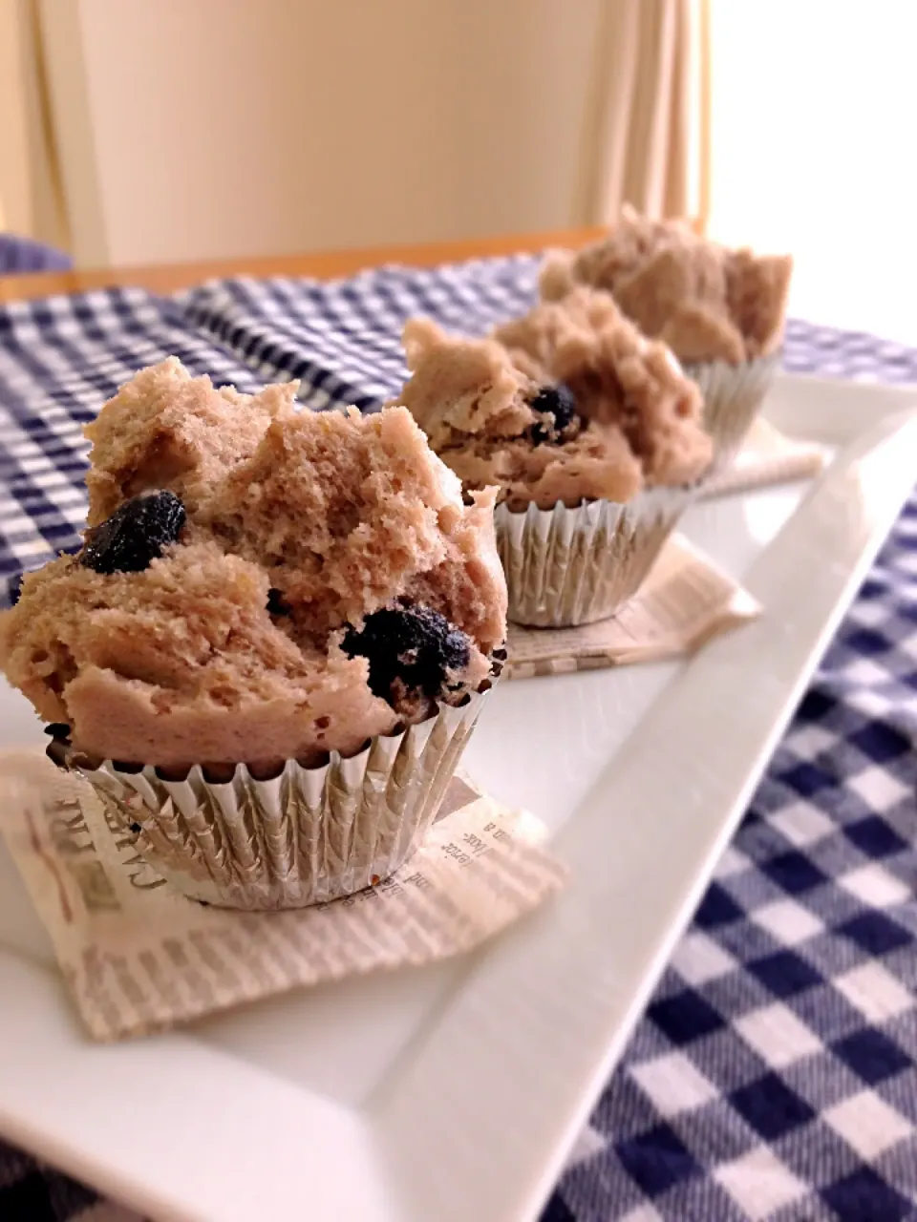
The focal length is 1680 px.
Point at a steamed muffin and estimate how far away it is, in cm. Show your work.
Location: (564, 448)
Edge pixels: (507, 323), (632, 594)
Apparent span = sqrt((632 - 507)^2 + (594 - 323)^2) = 298 px
Actual span ≈ 6.6 cm
Distance = focal length * actual span / apparent span = 1680 * 6.6 / 298 = 37.2 cm
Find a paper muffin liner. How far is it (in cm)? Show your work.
Location: (290, 816)
Edge pixels: (121, 834), (448, 784)
Apparent span = sqrt((448 - 121)^2 + (834 - 784)^2) = 331 px
Actual span ≈ 5.6 cm
Distance = focal length * actual span / apparent span = 1680 * 5.6 / 331 = 28.4 cm
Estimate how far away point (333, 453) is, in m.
0.283
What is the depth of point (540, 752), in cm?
33.7
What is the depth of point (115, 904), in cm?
28.7
